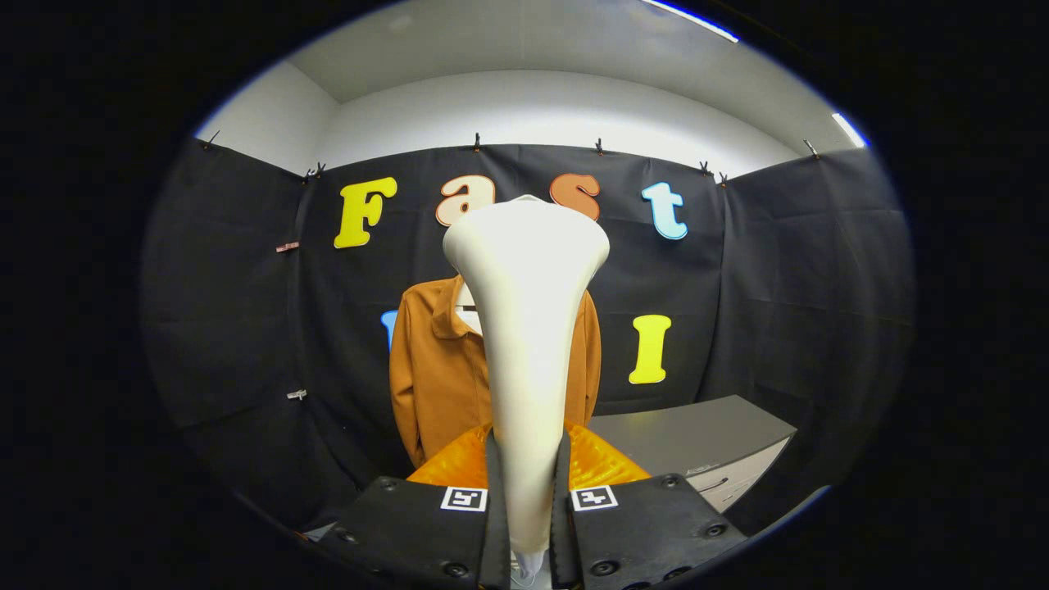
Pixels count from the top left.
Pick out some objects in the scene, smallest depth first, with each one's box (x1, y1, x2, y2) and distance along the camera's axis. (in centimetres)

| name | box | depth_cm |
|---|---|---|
| grey cabinet | [588, 396, 797, 511] | 39.1 |
| brown jacket | [389, 275, 601, 468] | 50.0 |
| black curtain | [293, 145, 723, 477] | 85.4 |
| yellow letter | [334, 177, 397, 248] | 86.5 |
| yellow letter | [436, 175, 495, 226] | 90.3 |
| blue letter | [642, 182, 688, 240] | 93.1 |
| yellow letter | [629, 315, 671, 384] | 95.3 |

